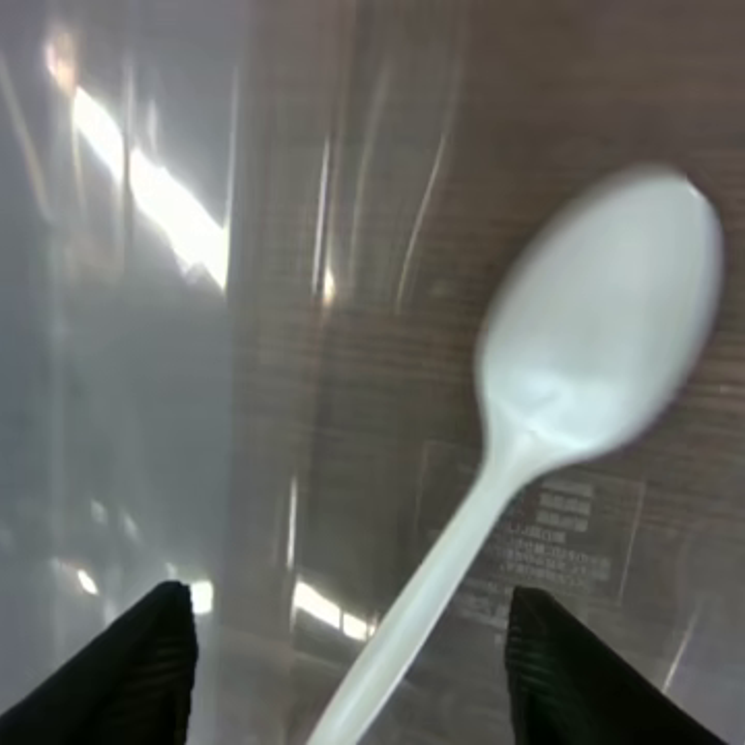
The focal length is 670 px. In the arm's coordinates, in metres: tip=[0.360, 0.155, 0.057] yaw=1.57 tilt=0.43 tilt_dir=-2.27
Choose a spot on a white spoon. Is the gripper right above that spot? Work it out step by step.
White spoon: at (601, 313)
Going straight down, the gripper lands at: (446, 479)
Offset right in the picture ~ 0.032 m
Offset up in the picture ~ 0.040 m
Picture right, in the arm's axes = (cos(yaw), sin(yaw)) = (cos(1.57), sin(1.57)) = (0.001, 1.000)
Picture up, in the arm's axes = (-sin(yaw), cos(yaw)) = (-1.000, 0.001)
Move = offset right * picture right + offset up * picture up = 0.032 * (0.001, 1.000) + 0.040 * (-1.000, 0.001) = (-0.040, 0.032) m
Goal = tip + move = (0.360, 0.155) + (-0.040, 0.032) = (0.320, 0.187) m
Distance to move = sqrt((-0.040)**2 + 0.032**2) = 0.051 m
Lined up (within 0.02 m)? 0.051 >= 0.02, so no
